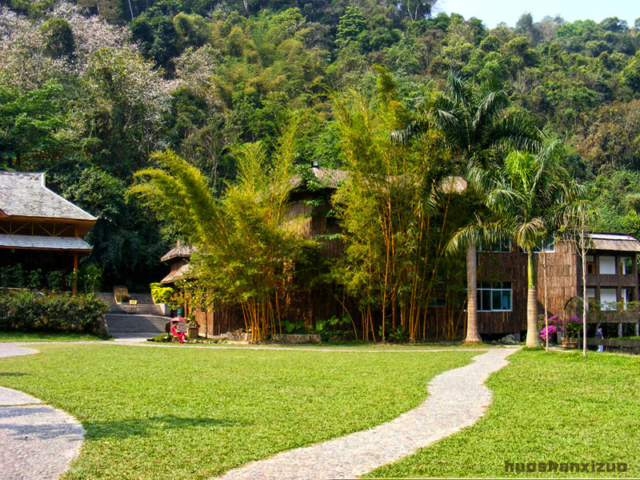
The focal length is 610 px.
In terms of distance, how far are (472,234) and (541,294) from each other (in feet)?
30.1

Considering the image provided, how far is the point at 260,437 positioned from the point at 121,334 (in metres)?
22.8

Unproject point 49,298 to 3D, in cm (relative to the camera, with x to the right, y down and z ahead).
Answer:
(-981, 210, 2220)

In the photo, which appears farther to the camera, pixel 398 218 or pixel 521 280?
pixel 521 280

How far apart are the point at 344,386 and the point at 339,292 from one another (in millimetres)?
12876

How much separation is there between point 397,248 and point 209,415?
13.2m

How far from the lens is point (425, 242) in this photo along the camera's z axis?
19891 mm

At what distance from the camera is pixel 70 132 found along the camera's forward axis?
38156 millimetres

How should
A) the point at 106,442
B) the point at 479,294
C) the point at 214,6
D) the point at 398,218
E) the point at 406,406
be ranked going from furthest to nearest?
the point at 214,6, the point at 479,294, the point at 398,218, the point at 406,406, the point at 106,442

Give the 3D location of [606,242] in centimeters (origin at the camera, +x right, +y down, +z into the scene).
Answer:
(1271, 9, 2723)

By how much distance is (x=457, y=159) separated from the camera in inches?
792

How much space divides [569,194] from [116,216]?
26719mm

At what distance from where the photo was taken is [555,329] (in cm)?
2128

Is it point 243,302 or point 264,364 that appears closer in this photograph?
point 264,364

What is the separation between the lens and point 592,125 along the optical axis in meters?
50.7

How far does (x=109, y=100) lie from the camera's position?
39.6 metres

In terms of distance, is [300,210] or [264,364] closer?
[264,364]

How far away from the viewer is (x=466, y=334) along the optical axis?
21000 millimetres

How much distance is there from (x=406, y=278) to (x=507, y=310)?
7.04 metres

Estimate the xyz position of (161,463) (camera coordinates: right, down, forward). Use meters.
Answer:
(-1.32, 1.86, 5.09)

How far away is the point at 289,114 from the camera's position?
22250 mm

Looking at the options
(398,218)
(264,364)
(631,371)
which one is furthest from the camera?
(398,218)

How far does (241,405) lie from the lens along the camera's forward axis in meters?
7.72
